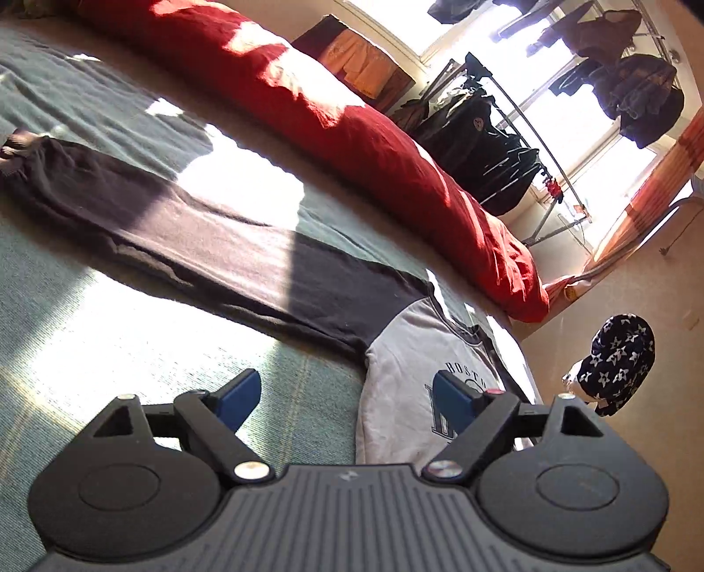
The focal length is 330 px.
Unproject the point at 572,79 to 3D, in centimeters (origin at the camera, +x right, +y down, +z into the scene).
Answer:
(157.9, -153.3, 151.3)

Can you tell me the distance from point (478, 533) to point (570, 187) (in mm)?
2395

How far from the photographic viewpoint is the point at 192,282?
23.5 cm

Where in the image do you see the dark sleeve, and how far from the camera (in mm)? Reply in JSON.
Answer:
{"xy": [211, 246], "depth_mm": 283}

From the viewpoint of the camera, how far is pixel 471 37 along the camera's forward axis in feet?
5.66

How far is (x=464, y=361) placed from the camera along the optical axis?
48.4 centimetres

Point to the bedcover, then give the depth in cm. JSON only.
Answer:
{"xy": [110, 352], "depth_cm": 16.0}

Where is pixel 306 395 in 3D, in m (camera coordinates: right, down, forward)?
(-0.033, 0.078, 0.252)

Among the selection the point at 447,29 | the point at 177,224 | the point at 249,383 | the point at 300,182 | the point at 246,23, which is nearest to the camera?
the point at 249,383

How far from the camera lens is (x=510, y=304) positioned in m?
0.93

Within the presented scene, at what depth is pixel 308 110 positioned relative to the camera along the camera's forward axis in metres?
0.56

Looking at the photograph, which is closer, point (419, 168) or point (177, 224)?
point (177, 224)

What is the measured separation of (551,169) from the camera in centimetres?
215.2

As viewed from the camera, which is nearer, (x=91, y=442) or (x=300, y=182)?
(x=91, y=442)

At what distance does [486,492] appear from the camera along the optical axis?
5.1cm

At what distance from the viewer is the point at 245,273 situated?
0.952ft

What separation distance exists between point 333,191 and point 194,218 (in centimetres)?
34.9

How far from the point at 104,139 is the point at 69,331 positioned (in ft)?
0.80

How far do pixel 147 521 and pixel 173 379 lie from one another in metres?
0.16
